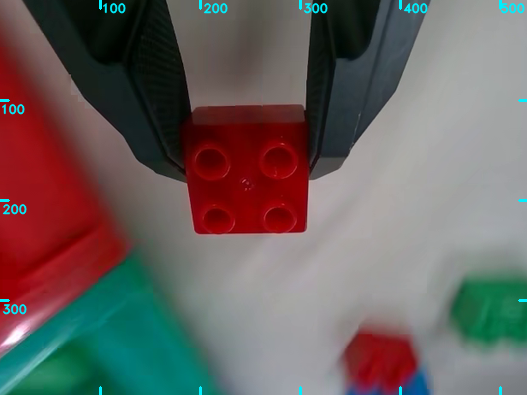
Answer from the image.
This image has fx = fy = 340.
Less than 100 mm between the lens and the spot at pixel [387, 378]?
No

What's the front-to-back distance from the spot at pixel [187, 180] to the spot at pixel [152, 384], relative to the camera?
61 mm.

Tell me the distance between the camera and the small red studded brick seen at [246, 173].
Approximately 85 mm.

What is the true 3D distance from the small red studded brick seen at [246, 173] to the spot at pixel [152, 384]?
Looks like 116 mm.

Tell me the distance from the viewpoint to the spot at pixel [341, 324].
About 192 mm.

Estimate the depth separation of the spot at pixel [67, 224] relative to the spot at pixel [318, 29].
41 mm, approximately.

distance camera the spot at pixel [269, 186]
It's about 86 mm away.

